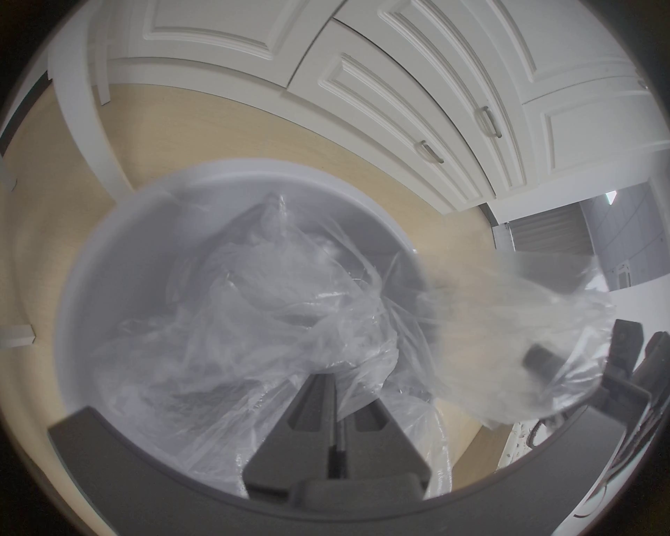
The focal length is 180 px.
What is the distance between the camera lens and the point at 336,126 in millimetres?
387

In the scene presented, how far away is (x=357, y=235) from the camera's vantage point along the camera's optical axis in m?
0.11

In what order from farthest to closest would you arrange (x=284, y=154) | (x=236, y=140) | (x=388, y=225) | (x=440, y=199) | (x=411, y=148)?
(x=440, y=199) > (x=411, y=148) > (x=284, y=154) > (x=236, y=140) > (x=388, y=225)

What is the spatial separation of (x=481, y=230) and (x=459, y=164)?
4.020 feet

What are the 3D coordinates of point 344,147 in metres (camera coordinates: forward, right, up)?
(0.461, 0.027, 0.348)

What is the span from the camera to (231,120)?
0.29m

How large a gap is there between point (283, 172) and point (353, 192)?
0.123 ft

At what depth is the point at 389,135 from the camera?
393mm

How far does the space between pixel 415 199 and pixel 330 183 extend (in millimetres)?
681

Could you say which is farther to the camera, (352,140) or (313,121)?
(352,140)

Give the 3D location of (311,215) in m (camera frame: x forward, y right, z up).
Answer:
(0.099, -0.013, 0.030)

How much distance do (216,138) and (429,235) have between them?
727 millimetres

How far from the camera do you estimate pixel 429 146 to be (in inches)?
15.47

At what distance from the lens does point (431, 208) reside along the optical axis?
0.71 m

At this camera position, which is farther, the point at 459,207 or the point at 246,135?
the point at 459,207

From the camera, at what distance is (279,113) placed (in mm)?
344

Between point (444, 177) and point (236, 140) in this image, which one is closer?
point (236, 140)

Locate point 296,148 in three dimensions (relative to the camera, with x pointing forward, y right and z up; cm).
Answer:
(37.1, -9.1, 28.2)

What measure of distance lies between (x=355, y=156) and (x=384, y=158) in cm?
8.8

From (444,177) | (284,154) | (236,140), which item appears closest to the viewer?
(236,140)

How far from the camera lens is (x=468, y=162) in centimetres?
42.1

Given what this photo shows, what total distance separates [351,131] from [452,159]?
310mm

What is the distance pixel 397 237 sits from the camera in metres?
0.11
